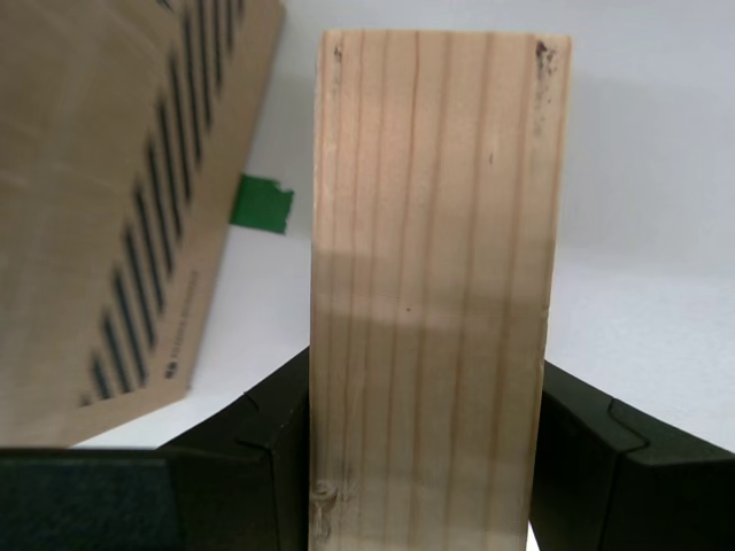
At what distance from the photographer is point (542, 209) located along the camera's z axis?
0.205 feet

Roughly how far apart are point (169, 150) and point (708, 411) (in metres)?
0.249

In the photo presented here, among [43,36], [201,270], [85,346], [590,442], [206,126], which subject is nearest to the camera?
[590,442]

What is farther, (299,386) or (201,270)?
(201,270)

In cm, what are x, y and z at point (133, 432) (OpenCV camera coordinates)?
(-12.2, 7.8, 22.5)

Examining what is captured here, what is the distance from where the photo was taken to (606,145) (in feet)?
0.686

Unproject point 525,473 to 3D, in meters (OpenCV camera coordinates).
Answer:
(0.023, 0.030, 0.068)

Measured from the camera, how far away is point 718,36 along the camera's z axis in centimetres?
20.5

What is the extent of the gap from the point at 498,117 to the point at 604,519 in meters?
0.058

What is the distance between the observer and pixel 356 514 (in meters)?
0.072

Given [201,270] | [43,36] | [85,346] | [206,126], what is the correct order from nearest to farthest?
[43,36] < [85,346] < [206,126] < [201,270]

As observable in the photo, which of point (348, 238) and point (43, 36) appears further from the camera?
point (43, 36)

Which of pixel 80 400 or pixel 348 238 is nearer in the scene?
pixel 348 238

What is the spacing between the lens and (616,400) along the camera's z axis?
74 mm

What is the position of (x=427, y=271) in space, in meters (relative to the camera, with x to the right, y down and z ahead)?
(0.008, -0.001, 0.066)

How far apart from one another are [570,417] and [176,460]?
0.191 ft

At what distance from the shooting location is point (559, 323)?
207 mm

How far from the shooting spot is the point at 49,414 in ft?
0.444

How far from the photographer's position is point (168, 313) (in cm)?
18.6

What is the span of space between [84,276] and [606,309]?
0.208 meters

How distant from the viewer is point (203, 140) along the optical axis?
181 millimetres

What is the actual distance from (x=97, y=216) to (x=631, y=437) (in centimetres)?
14.5

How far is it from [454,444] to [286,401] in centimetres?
2.7
